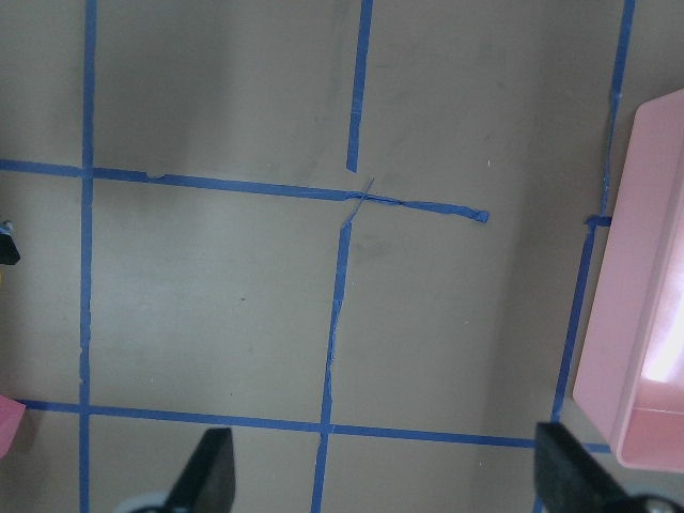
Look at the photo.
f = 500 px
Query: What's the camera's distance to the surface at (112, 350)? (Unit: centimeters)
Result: ~48.8 cm
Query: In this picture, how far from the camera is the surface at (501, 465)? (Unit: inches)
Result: ~20.4 in
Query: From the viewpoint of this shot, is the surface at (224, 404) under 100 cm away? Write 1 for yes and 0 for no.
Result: 1
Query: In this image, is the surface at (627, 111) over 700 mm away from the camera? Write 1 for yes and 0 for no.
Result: 0
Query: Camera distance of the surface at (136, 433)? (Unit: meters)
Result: ~0.503 m
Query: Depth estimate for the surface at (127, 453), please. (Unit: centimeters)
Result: ~50.6 cm
